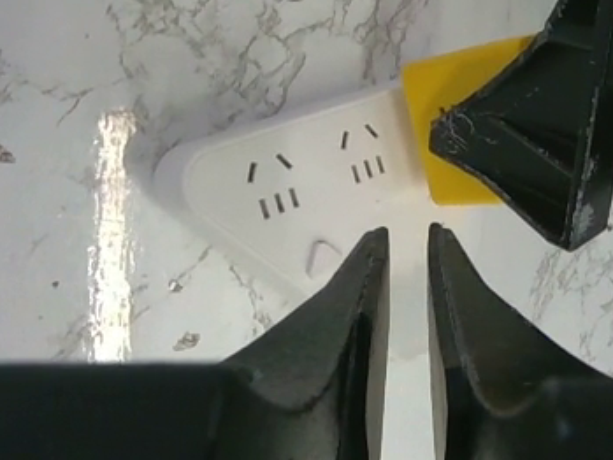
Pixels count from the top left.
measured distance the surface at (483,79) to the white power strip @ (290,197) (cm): 8.4
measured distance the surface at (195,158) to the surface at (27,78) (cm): 6.0
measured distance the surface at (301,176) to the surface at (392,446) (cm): 18.2
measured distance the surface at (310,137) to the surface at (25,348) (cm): 12.5
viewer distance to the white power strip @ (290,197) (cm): 26.4
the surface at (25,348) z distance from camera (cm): 26.4
